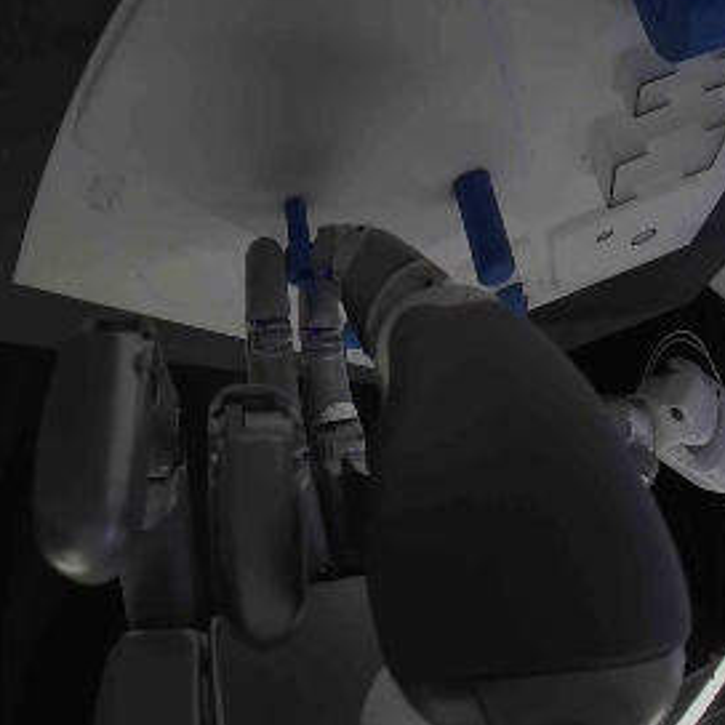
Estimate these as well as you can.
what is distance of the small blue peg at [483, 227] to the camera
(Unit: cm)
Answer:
Roughly 12.6cm
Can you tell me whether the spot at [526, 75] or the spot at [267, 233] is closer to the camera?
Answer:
The spot at [526, 75]
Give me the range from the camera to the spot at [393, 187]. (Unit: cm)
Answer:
Roughly 13.2cm
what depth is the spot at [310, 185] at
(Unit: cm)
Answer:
Roughly 12.1cm
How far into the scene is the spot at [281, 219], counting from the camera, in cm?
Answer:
Roughly 13.4cm
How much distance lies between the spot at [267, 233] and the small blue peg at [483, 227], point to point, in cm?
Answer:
Roughly 8.5cm
